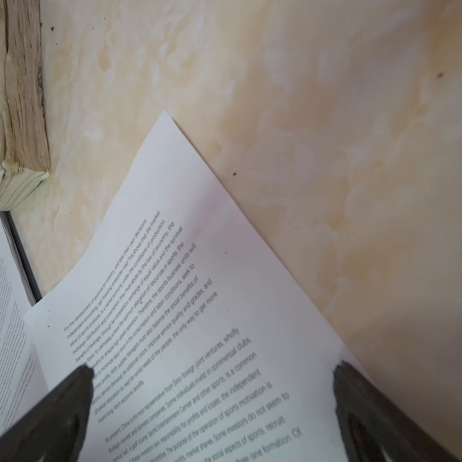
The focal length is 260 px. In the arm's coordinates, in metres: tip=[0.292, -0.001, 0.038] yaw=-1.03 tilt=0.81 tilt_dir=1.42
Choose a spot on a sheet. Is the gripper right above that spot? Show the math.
Sheet: at (213, 352)
Going straight down, the gripper lands at: (252, 349)
Offset right in the picture ≈ -0.023 m
Offset up in the picture ≈ -0.007 m
Picture right, in the arm's axes = (cos(yaw), sin(yaw)) = (cos(-1.03), sin(-1.03)) = (0.515, -0.857)
Picture up, in the arm's axes = (-sin(yaw), cos(yaw)) = (0.857, 0.515)
Move = offset right × picture right + offset up × picture up = -0.023 × (0.515, -0.857) + (-0.007) × (0.857, 0.515) = (-0.018, 0.016) m
New position = tip + move = (0.292, -0.001) + (-0.018, 0.016) = (0.274, 0.015) m
Distance to move = √((-0.018)² + 0.016²) = 0.024 m
Lined up (within 0.02 m)? 0.024 ≥ 0.02, so no
